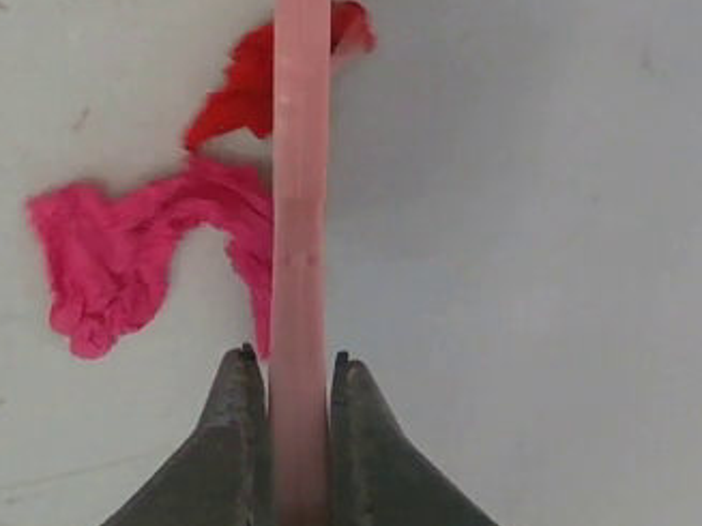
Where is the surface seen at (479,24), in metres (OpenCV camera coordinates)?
(0.041, -0.077, 0.301)

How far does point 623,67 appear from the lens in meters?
0.34

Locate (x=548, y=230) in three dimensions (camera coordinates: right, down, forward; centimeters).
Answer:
(7.6, -1.3, 36.3)

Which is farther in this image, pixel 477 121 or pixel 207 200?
pixel 477 121

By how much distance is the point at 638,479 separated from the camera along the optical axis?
1.601ft

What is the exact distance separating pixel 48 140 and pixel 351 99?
0.09m

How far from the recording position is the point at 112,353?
28.5 centimetres

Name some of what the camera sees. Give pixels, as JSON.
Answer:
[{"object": "pink brush", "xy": [301, 138]}]

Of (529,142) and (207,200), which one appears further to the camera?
(529,142)

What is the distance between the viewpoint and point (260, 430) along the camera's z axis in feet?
0.36

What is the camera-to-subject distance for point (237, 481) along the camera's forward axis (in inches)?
3.67

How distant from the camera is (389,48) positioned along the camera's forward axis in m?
0.29

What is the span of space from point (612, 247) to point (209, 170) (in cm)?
19.2

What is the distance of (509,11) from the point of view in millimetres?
305

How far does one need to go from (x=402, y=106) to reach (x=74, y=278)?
11.6cm

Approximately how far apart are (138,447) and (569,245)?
0.18 meters

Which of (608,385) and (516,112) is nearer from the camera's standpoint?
(516,112)

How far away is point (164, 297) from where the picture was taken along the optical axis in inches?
11.12
